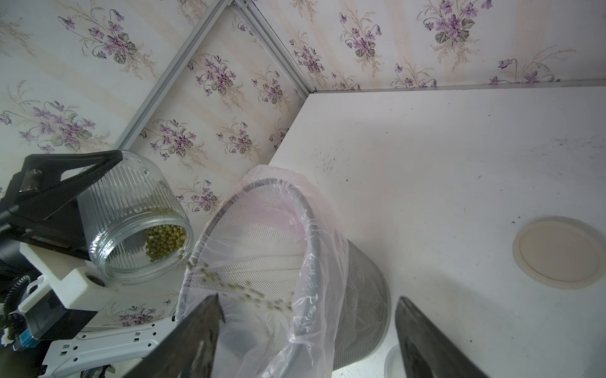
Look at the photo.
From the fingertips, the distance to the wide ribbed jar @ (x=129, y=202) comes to 205 mm.
